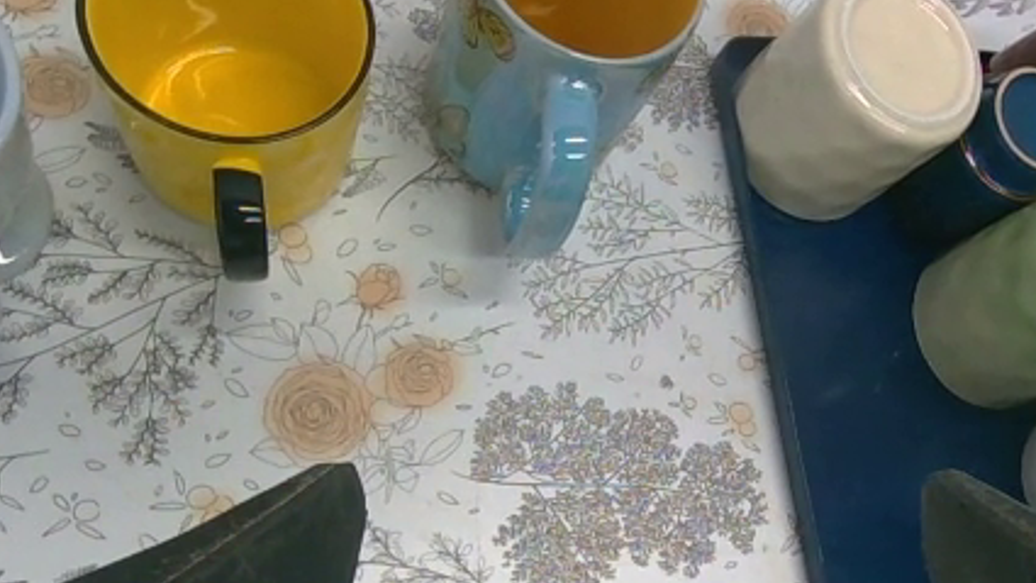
[request] Quick check: is the cream mug less than 270 millimeters wide? True or false?
[reply] true
[request] Does the cream mug need to be pushed right or left to be horizontally centred in the photo?
[reply] left
